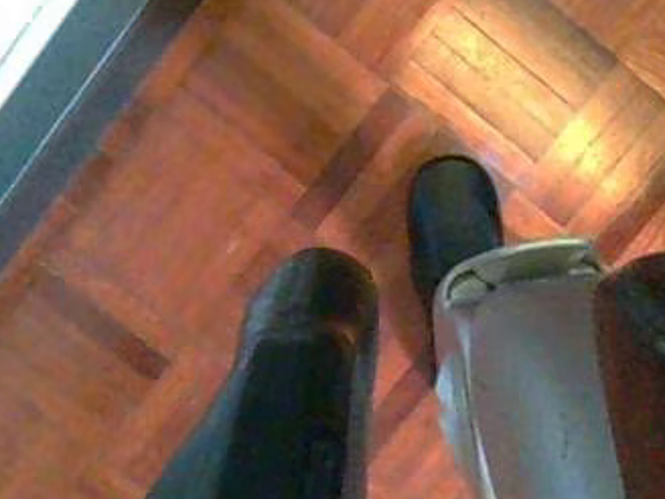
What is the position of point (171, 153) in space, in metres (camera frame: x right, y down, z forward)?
(-0.117, -0.071, 0.629)

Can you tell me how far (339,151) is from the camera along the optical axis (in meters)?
0.622

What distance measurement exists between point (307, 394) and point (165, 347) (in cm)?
60.2

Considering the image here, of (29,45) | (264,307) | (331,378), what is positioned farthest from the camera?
(29,45)

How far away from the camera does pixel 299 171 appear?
0.626 meters

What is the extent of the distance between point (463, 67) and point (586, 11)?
0.101m

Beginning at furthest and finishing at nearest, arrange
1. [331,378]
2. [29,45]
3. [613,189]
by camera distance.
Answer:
1. [613,189]
2. [29,45]
3. [331,378]

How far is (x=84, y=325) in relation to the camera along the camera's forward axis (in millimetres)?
652

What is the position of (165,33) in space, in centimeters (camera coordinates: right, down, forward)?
(-11.5, -15.0, 59.0)

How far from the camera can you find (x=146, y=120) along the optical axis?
0.624 metres

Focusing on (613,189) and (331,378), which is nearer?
(331,378)

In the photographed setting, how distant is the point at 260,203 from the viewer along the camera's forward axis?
631 millimetres

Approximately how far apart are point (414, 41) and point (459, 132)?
0.245 ft

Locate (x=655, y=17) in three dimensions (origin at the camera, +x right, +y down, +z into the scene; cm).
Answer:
(23.9, -17.3, 58.9)

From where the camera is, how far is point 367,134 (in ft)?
2.030

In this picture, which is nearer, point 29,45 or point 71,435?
point 29,45

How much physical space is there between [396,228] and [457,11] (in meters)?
0.167

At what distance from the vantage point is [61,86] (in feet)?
1.792

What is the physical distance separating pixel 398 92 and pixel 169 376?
10.94 inches

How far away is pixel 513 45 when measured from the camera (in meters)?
0.601

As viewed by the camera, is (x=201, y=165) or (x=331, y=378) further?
(x=201, y=165)

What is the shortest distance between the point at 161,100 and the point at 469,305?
0.346 m

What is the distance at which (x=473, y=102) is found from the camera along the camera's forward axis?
61.0 cm
